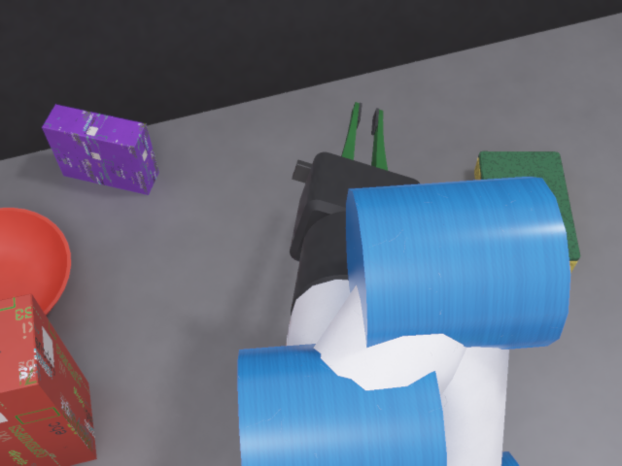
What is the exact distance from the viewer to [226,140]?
764 mm

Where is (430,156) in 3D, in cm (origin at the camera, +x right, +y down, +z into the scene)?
(11.3, -7.3, 75.3)

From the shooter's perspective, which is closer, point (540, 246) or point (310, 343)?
point (540, 246)

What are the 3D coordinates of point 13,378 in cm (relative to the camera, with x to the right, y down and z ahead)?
(-17.7, 8.6, 47.0)

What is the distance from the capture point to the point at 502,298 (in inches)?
12.77

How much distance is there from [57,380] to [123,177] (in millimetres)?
241

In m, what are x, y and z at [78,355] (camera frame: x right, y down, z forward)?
(-0.190, 0.100, 0.644)

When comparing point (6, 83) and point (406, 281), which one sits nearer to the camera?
point (406, 281)

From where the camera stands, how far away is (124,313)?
0.664 metres

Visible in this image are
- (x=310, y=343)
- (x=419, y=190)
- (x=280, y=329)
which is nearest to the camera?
(x=419, y=190)

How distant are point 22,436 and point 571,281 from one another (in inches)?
17.90

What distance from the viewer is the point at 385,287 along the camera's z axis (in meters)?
0.319

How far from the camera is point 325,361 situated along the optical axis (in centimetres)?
34.3

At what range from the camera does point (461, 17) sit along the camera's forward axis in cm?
101.0

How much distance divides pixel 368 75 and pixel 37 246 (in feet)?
1.198

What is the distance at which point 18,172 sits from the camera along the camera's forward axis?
74.3 centimetres

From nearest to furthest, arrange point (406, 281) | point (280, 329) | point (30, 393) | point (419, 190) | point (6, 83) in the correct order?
1. point (406, 281)
2. point (419, 190)
3. point (30, 393)
4. point (280, 329)
5. point (6, 83)

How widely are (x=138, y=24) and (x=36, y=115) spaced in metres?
0.171

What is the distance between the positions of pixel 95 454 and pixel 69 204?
0.239 meters

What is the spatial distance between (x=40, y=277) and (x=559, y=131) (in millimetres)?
502

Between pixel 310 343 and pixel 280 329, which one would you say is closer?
pixel 310 343

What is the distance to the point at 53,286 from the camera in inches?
26.17

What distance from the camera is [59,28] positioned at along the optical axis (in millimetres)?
832
